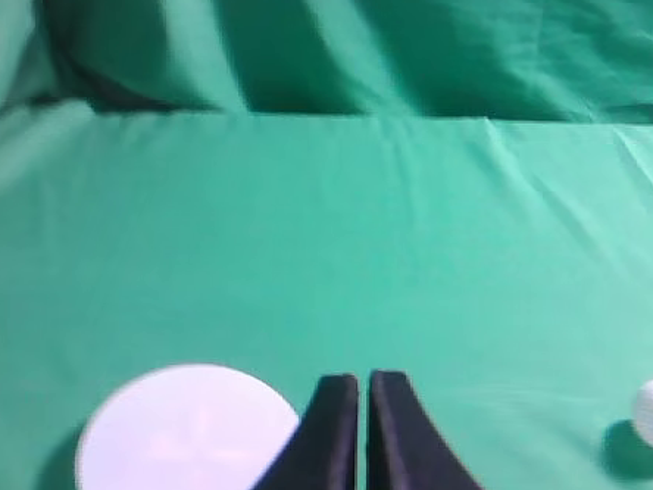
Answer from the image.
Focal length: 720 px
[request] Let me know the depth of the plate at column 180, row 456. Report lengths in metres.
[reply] The camera is 0.386 m from the plate at column 180, row 456.
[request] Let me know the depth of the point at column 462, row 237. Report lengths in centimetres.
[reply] 56.7 cm, roughly.
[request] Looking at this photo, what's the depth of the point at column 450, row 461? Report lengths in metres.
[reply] Somewhere near 0.089 m.
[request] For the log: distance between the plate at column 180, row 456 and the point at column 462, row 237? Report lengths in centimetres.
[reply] Around 28.3 cm, point to point.
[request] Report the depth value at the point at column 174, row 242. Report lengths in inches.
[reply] It's 21.4 in away.
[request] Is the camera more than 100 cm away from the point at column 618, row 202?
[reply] No.
